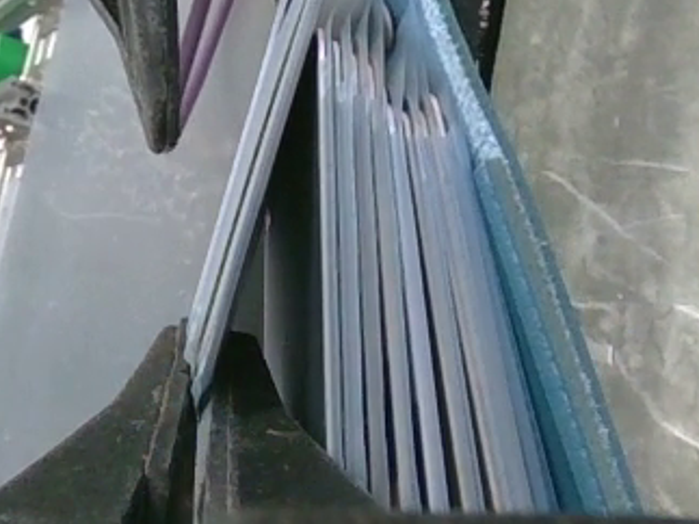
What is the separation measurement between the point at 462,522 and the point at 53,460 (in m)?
0.066

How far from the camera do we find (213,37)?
1.644 ft

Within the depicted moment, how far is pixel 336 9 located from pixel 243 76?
35.7 cm

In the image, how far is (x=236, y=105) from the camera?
463 mm

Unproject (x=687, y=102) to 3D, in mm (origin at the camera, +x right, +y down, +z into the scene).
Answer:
(91, -44, 267)

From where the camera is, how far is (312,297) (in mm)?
110

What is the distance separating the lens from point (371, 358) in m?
0.105

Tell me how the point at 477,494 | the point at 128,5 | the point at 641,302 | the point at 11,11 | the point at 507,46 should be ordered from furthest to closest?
the point at 11,11 > the point at 507,46 > the point at 641,302 > the point at 128,5 > the point at 477,494

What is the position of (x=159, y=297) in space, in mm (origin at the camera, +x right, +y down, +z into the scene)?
(-99, 18, 480)

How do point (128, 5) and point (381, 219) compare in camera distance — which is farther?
point (128, 5)

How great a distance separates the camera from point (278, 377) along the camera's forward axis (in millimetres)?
121

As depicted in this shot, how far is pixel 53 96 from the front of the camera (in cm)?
71.4

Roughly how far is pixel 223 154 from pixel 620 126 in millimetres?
227

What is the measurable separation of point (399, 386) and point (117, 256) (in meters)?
0.457

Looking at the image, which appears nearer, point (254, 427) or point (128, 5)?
point (254, 427)

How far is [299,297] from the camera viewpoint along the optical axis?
0.374ft

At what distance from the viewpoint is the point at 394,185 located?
0.357 ft

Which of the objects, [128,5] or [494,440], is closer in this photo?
[494,440]

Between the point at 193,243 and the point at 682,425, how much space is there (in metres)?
0.277

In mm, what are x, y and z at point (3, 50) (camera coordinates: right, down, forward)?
(-326, -198, 848)

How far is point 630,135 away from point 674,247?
3.9cm

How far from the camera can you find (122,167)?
1.849 feet

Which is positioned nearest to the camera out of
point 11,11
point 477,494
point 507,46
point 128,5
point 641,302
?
point 477,494
